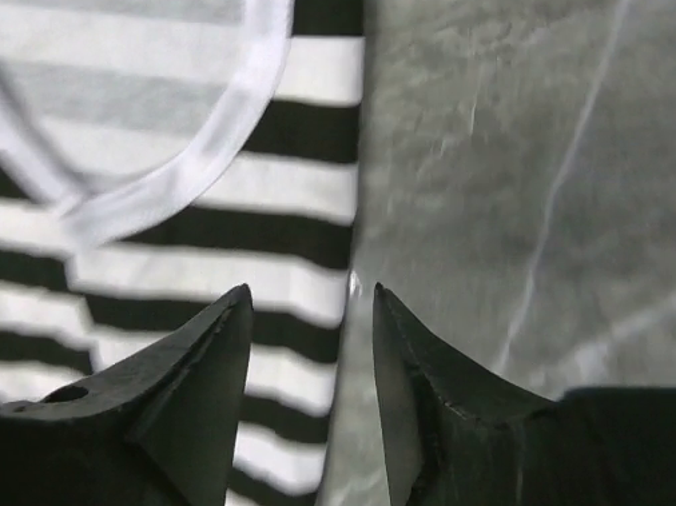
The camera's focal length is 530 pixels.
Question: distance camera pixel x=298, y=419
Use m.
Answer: About 0.215 m.

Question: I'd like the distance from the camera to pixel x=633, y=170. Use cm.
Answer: About 15.9 cm.

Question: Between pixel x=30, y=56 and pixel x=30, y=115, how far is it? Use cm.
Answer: About 2.1 cm.

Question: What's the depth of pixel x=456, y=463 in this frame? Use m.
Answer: About 0.052 m.

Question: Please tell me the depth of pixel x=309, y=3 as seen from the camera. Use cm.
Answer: About 15.9 cm.

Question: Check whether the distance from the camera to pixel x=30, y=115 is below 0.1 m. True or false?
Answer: False.

